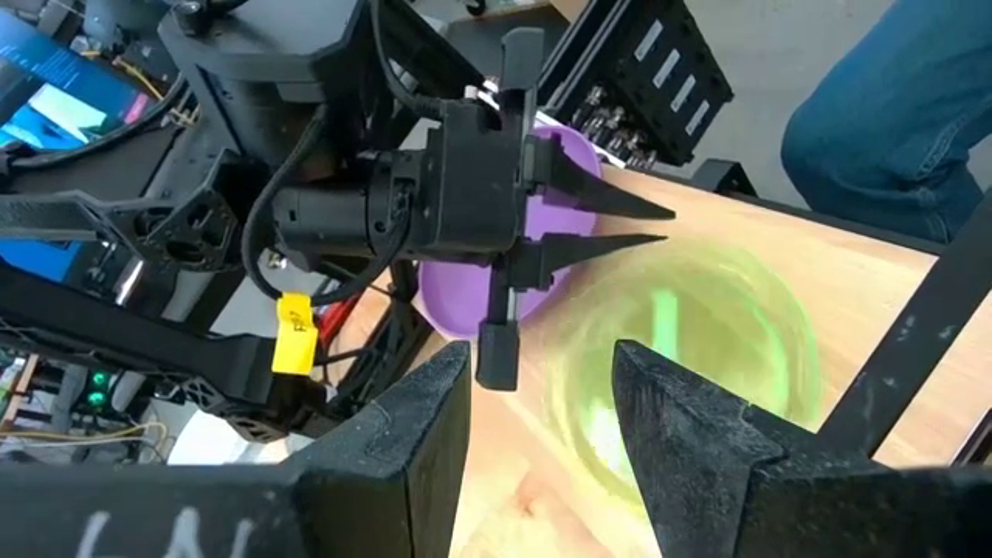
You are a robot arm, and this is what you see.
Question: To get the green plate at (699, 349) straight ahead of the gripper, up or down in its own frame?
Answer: Down.

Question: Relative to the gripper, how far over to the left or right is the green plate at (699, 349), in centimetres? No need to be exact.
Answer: Right 10 centimeters.

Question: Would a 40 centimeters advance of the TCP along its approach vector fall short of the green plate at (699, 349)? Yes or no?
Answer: No.

